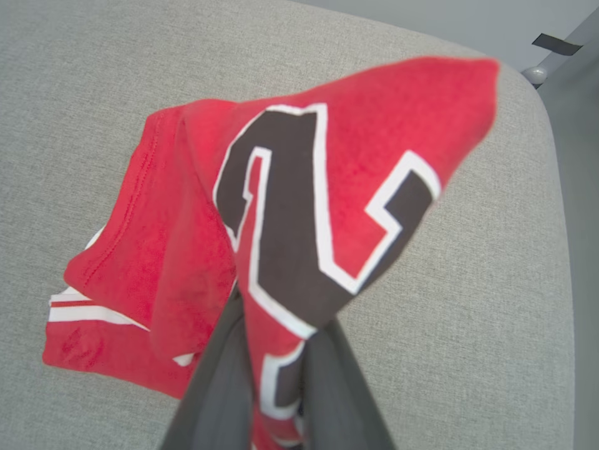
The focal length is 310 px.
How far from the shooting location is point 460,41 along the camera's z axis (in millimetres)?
525

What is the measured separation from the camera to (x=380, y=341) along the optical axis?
22.7 centimetres

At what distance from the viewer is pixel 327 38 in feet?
1.032

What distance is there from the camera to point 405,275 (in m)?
0.244

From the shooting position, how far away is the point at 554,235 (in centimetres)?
29.2

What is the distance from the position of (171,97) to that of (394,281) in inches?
9.24

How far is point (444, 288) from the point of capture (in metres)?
0.248

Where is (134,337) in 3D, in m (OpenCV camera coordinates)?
(-0.097, 0.066, 0.170)

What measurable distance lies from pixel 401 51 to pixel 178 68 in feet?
0.741

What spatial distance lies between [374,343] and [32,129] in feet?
1.023

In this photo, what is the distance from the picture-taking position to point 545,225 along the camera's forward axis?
293mm

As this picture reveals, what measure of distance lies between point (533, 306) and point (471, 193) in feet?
0.339

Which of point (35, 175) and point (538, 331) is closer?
point (35, 175)

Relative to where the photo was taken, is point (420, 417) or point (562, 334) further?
point (562, 334)

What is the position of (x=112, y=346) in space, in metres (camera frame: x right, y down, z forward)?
(-0.114, 0.075, 0.175)

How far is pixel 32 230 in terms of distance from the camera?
0.654 ft

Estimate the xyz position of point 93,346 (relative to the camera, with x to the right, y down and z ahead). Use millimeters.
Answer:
(-127, 75, 175)

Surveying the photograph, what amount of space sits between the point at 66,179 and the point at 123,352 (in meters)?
0.138

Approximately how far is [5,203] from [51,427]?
0.160 metres

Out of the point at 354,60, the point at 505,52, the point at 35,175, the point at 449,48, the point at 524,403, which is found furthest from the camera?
the point at 505,52

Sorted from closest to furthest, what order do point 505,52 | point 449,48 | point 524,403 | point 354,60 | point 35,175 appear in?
point 35,175, point 524,403, point 354,60, point 449,48, point 505,52

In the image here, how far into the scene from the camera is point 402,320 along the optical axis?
0.769 ft

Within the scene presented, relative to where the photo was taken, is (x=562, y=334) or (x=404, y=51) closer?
(x=562, y=334)
